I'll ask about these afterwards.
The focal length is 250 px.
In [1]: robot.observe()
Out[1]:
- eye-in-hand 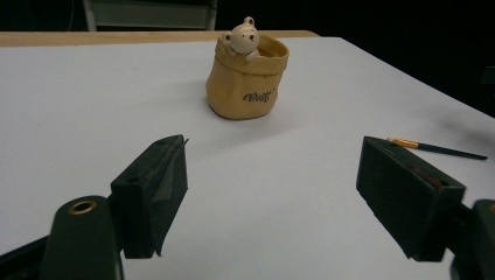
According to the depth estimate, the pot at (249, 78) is 0.258 m from the camera.
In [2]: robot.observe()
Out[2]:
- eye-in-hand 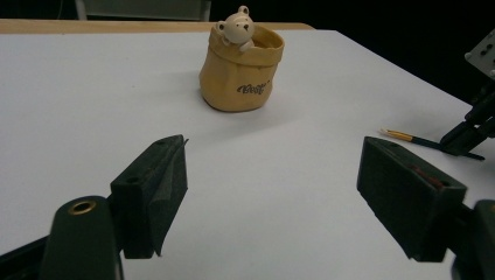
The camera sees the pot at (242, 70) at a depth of 0.253 m.
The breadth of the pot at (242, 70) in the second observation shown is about 0.075 m.
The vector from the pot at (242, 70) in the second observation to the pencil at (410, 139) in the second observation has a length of 0.240 m.
